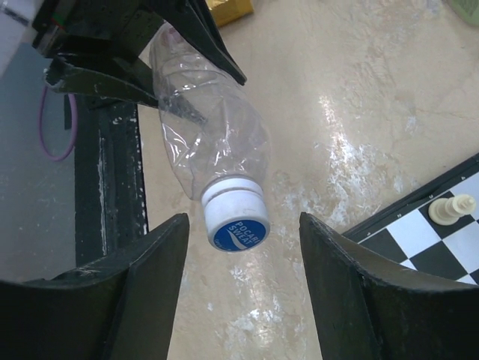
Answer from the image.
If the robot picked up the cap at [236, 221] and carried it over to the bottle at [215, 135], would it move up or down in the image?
Up.
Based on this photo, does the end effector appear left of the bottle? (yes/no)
No.
